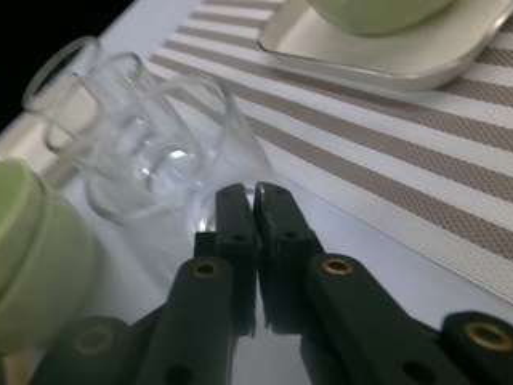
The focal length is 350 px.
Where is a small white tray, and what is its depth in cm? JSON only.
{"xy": [407, 60], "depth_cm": 20.1}
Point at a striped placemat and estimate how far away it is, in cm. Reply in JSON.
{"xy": [433, 161], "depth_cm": 16.5}
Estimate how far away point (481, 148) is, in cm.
15.8
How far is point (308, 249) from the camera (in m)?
0.08
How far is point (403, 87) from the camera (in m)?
0.19
